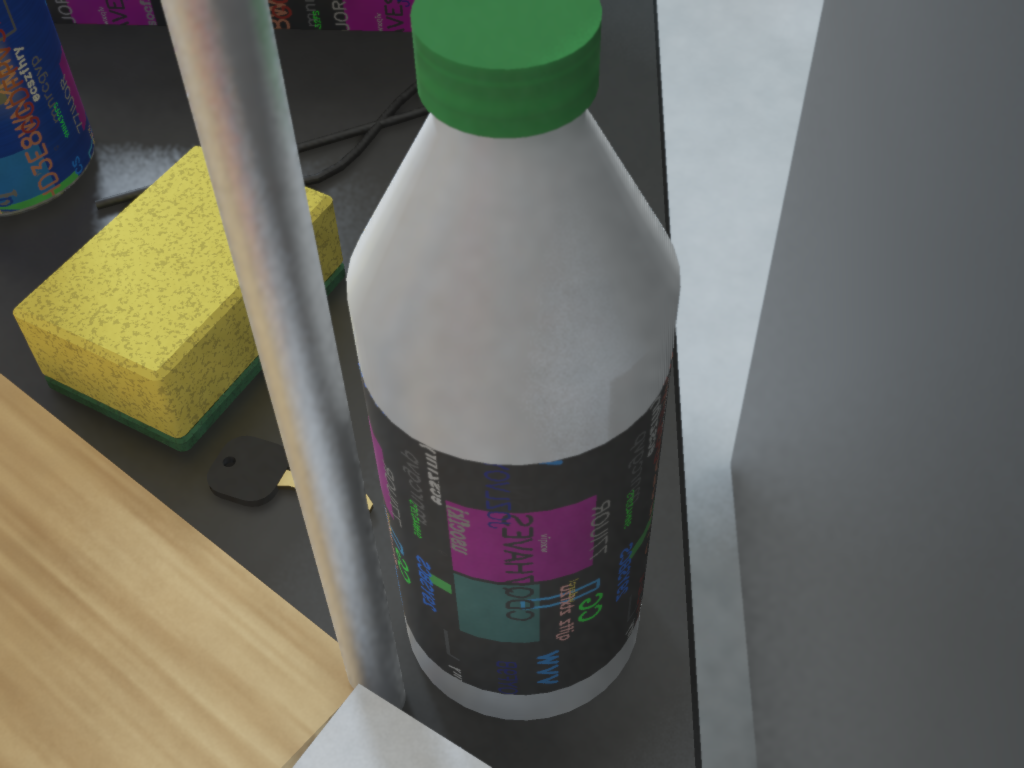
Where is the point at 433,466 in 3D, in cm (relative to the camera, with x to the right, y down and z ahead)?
(-1.5, 1.6, 23.5)

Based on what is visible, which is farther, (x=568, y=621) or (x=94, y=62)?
(x=94, y=62)

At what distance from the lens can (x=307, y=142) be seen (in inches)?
18.17

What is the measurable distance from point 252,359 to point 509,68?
8.83 inches

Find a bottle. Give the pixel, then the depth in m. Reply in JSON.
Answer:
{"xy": [515, 361], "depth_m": 0.210}

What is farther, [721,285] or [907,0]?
[721,285]

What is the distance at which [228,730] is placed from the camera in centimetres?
29.8

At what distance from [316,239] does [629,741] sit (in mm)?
186

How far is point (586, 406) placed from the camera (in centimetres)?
21.9

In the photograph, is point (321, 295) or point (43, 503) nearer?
point (321, 295)

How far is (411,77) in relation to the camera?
492 millimetres

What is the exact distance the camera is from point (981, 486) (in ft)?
1.764

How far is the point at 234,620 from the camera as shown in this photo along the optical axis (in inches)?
12.51

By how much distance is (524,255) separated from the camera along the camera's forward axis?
0.203 meters

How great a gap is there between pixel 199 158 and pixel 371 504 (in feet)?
0.449

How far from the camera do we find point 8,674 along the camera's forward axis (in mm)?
309

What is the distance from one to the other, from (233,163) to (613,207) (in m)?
0.068

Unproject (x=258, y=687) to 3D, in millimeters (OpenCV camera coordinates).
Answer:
(-64, 77, 306)
